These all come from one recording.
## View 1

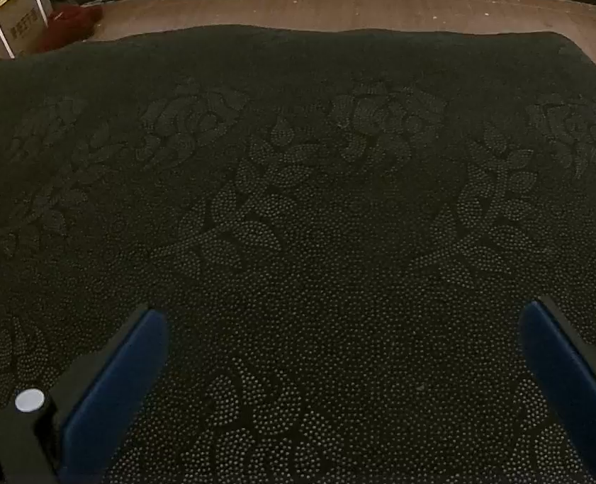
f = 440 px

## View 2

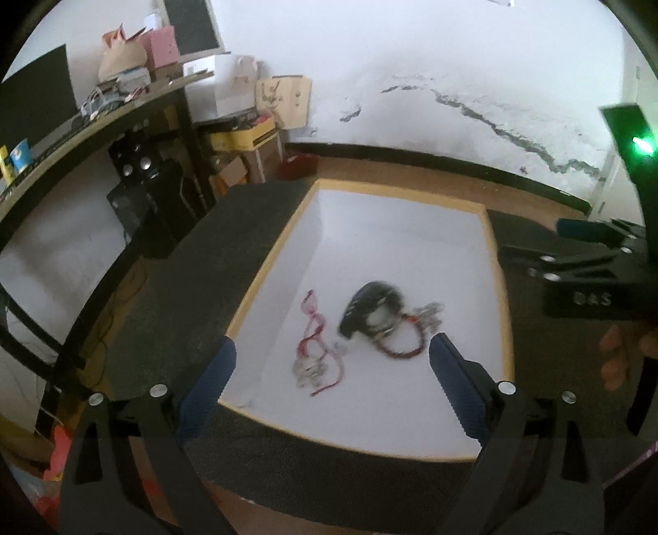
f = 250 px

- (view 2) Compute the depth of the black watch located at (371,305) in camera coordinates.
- It's about 271 mm away.
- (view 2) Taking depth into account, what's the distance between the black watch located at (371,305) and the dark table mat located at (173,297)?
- Somewhere around 314 mm.
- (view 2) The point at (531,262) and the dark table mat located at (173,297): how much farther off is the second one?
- Something like 237 mm.
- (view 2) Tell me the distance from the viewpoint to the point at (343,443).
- Roughly 218 mm from the viewpoint.
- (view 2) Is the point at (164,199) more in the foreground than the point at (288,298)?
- No.
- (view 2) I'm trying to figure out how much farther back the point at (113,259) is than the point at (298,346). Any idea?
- 623 mm.
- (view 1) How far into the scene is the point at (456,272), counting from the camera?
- Close to 251 mm.
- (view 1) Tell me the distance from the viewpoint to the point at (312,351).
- 235 mm.
